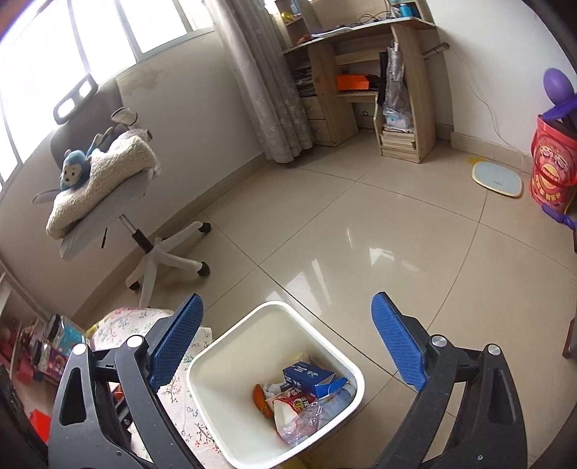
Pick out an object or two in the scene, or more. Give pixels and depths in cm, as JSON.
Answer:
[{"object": "blue box", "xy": [306, 377], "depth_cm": 37.6}]

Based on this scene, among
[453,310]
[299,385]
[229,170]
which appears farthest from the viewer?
[229,170]

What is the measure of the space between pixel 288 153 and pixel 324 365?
1152 millimetres

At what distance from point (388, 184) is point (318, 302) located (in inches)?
24.29

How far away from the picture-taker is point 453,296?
0.461m

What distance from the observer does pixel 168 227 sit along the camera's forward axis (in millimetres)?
1276

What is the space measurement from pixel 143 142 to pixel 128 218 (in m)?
0.812

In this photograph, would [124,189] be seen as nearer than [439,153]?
Yes

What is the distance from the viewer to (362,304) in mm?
570

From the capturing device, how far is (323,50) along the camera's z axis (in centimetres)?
101.1

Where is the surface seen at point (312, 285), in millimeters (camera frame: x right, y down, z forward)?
(73, 156, 678)

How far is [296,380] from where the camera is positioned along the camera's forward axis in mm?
383

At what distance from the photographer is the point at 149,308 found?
0.525 m

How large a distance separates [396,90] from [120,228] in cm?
164.1

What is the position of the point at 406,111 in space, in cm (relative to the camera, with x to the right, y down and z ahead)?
(54.6, -57.4, 80.3)

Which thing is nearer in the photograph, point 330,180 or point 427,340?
point 427,340

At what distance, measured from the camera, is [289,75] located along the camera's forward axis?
3.534ft

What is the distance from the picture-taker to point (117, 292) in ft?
3.496
